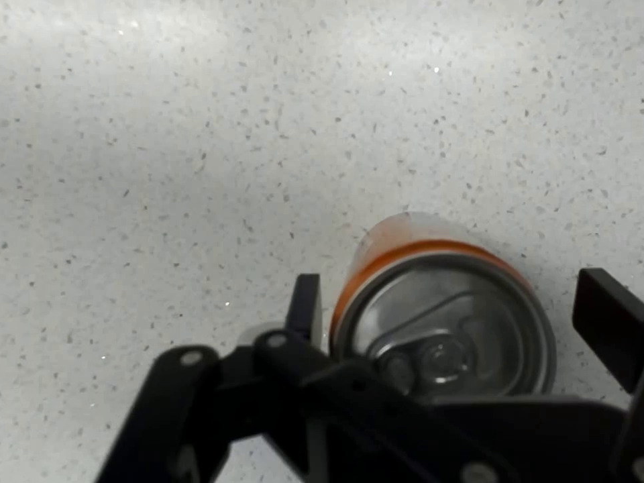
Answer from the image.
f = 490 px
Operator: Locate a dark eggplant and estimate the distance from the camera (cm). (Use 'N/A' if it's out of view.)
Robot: N/A
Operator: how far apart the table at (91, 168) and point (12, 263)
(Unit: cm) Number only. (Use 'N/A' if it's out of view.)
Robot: 6.1
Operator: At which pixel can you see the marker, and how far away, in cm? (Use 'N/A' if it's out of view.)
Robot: N/A
